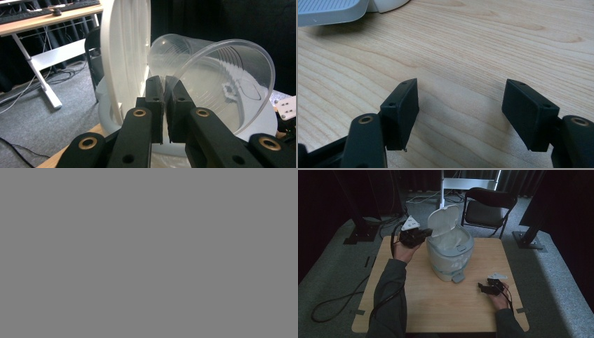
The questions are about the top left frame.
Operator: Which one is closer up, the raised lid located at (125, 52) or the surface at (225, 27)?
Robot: raised lid located at (125, 52)
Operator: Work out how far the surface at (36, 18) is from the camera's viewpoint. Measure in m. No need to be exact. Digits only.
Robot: 1.12
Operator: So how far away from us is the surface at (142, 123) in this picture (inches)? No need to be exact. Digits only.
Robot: 3
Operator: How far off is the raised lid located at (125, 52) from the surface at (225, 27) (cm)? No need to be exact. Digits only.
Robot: 131
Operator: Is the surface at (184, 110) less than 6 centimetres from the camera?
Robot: no
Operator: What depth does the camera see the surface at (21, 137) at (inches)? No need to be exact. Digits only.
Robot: 46
